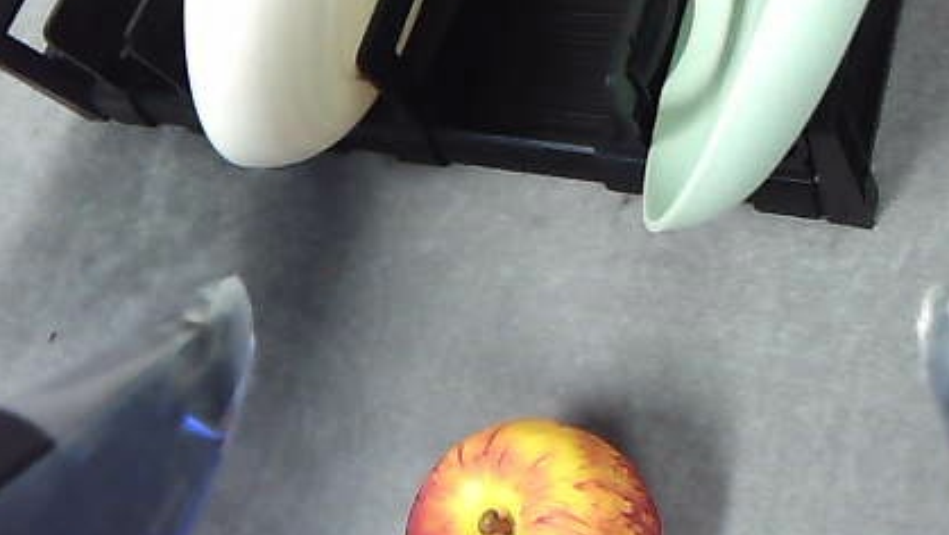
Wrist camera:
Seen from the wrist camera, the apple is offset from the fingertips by 16mm left.
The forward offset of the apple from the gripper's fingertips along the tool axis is 106mm.
